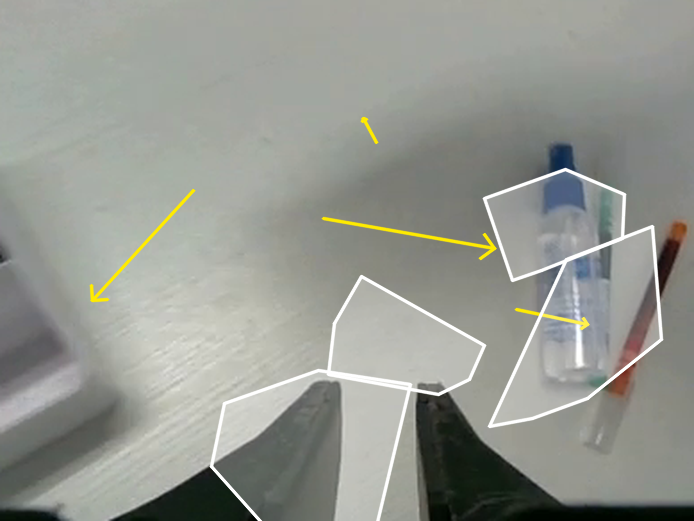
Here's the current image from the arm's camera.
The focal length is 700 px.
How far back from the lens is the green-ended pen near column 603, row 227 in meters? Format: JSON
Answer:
{"value_m": 0.393}
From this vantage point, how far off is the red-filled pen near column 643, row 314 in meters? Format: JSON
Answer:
{"value_m": 0.378}
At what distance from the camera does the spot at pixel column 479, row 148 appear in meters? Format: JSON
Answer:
{"value_m": 0.401}
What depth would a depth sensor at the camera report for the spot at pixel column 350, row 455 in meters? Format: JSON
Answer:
{"value_m": 0.340}
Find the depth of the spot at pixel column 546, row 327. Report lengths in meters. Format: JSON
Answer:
{"value_m": 0.371}
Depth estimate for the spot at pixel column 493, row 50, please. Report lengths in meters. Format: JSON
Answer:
{"value_m": 0.423}
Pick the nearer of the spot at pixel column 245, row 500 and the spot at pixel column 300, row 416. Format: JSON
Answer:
{"value": "spot at pixel column 245, row 500"}
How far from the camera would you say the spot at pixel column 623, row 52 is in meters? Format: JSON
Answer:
{"value_m": 0.435}
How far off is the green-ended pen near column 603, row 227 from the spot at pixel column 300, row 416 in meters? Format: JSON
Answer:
{"value_m": 0.317}
